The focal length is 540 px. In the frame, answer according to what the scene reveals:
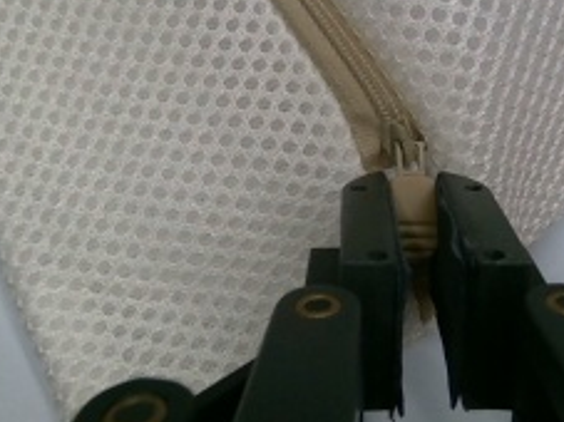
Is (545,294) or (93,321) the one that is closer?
(545,294)

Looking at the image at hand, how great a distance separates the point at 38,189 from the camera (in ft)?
0.417

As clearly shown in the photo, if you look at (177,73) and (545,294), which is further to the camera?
(177,73)

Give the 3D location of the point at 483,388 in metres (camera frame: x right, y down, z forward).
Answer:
(0.029, 0.025, 0.075)

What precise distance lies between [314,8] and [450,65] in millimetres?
33

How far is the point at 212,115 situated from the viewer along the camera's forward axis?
12.2 centimetres

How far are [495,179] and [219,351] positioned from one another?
0.070 metres

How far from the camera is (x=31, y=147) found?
12.9 cm

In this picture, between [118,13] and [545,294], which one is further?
[118,13]

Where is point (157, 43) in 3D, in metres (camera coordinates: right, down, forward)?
(-0.028, -0.038, 0.127)

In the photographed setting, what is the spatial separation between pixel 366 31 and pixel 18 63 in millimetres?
79

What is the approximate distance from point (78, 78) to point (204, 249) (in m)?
0.050

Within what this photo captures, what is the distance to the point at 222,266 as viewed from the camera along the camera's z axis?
11.9 cm

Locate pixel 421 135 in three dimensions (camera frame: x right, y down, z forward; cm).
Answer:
(3.0, -1.7, 11.5)

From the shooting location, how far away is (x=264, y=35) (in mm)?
121

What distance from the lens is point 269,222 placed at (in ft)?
0.388

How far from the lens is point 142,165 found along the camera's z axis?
124mm

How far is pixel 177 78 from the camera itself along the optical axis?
125 millimetres

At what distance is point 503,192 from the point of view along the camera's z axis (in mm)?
117
